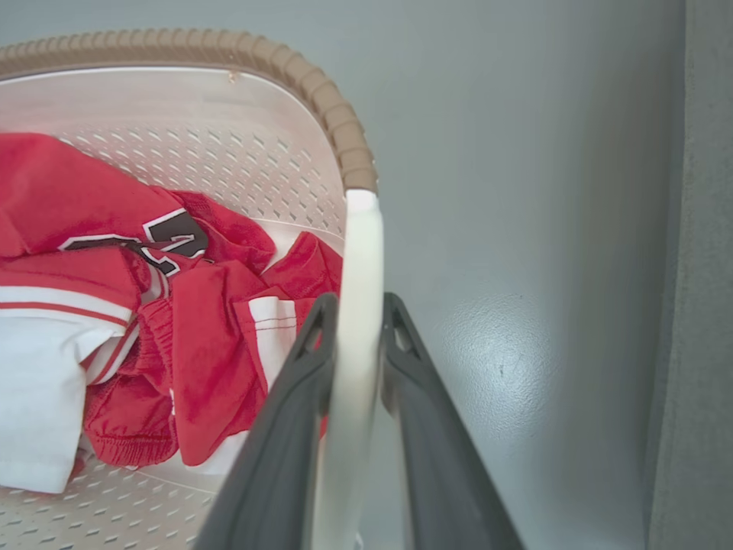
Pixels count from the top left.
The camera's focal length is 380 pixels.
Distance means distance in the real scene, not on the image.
(1) Judging from the image, how far is the point at [121, 77] from the point at [261, 255]?
Solution: 0.130 metres
(2) From this vantage point, how far off is the point at [261, 255]?
Solution: 0.253 metres
(3) How far back from the lens is the point at [136, 287]?
Solution: 0.213 metres
(4) Need the closer of the point at [121, 77] and the point at [179, 266] to the camera.
Solution: the point at [121, 77]
(5) From where this photo was taken, how far away is the point at [56, 279]?
Solution: 0.191 metres
(6) What's the camera depth reading for the point at [72, 389]?
Solution: 0.201 metres
(7) Find the depth of the point at [115, 441].
Solution: 0.211 metres
(8) How far off is the point at [179, 266] from the point at [56, 279]?
Solution: 0.066 metres
